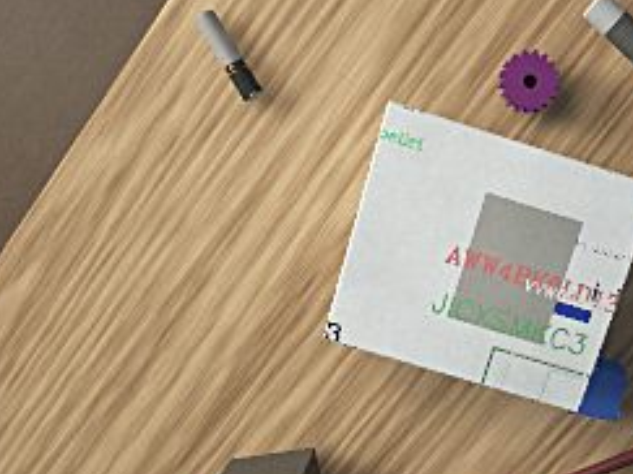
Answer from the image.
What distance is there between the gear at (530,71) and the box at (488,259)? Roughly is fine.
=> approx. 10 centimeters
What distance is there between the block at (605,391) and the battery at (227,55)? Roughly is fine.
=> approx. 25 centimeters
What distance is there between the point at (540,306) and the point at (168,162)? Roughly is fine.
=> approx. 21 centimeters
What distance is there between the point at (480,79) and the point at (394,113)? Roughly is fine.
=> approx. 8 centimeters
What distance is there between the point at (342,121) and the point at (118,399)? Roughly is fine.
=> approx. 20 centimeters
